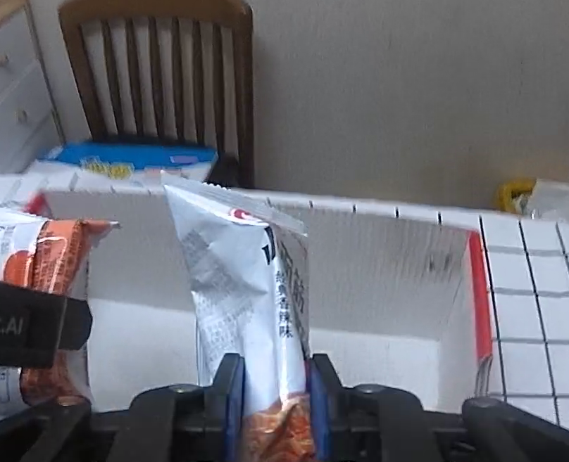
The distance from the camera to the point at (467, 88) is 1.06 m.
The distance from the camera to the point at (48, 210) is 0.32 m.
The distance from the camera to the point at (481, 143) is 1.15 m.
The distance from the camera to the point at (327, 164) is 1.23 m.
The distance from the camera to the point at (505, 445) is 0.07 m.
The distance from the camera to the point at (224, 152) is 1.10 m.
